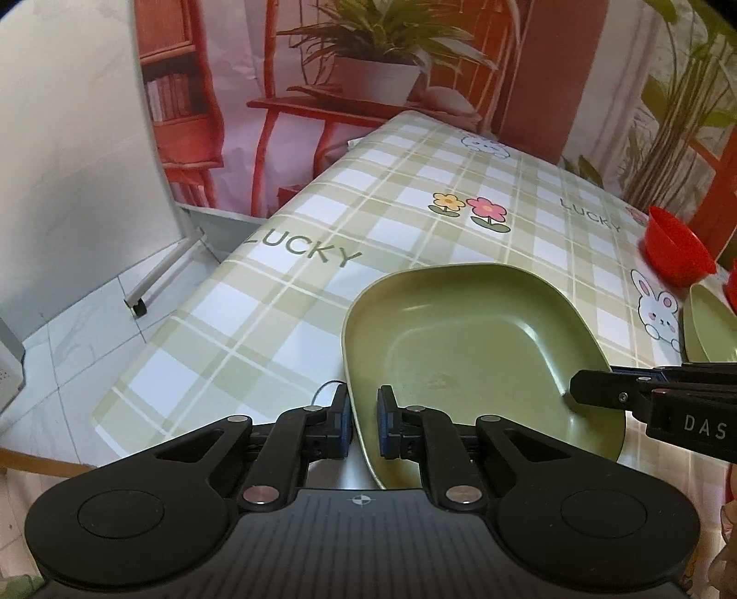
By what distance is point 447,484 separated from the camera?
63 millimetres

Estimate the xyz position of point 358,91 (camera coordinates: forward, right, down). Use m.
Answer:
(0.503, -0.018, -0.375)

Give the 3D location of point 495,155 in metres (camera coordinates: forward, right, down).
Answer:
(0.420, 0.173, -0.215)

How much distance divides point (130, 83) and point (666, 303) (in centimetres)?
108.5

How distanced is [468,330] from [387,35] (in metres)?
0.48

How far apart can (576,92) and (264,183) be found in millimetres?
600

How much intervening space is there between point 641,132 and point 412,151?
0.38 m

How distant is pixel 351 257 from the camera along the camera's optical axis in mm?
251

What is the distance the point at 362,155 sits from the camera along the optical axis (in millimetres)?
365

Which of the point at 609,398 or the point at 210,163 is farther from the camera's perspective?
the point at 210,163

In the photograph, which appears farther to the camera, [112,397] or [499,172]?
[499,172]

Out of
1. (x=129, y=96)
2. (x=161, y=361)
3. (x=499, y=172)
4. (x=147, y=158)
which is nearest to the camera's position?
(x=161, y=361)

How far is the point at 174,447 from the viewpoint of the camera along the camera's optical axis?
0.07 m

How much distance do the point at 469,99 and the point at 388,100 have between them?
136 millimetres

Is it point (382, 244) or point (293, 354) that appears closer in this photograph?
point (293, 354)

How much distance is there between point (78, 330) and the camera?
2.376 ft

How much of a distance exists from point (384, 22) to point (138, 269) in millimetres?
914

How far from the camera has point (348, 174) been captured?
1.083ft

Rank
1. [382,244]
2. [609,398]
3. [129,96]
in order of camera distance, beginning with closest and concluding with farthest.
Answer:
[609,398] < [382,244] < [129,96]

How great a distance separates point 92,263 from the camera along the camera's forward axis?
761 mm

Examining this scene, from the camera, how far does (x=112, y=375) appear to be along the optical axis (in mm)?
663

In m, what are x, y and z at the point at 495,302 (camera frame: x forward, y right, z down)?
(0.214, 0.081, -0.007)

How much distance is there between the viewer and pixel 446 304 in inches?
8.33
